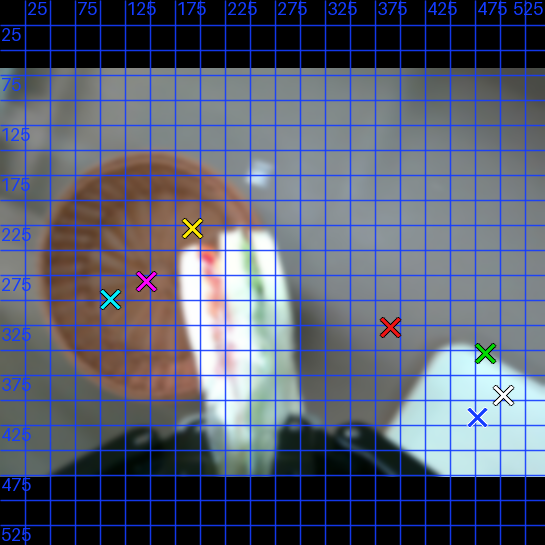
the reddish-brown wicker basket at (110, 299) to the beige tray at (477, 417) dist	49.2 cm
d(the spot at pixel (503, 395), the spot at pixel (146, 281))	46.9 cm
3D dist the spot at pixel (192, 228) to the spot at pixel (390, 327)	27.9 cm
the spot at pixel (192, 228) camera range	41.8 cm
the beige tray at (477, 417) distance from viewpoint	40.6 cm
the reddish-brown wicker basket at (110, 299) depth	43.8 cm
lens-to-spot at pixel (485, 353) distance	40.2 cm
